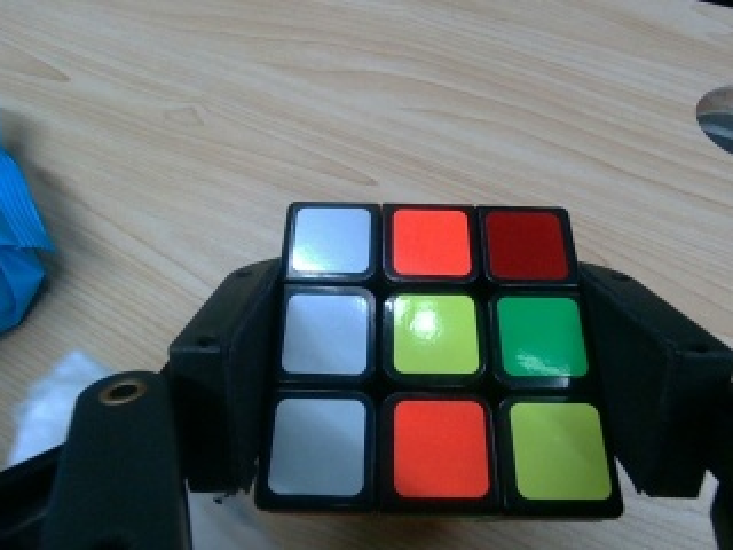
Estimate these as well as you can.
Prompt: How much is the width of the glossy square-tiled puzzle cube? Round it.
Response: About 6 cm across.

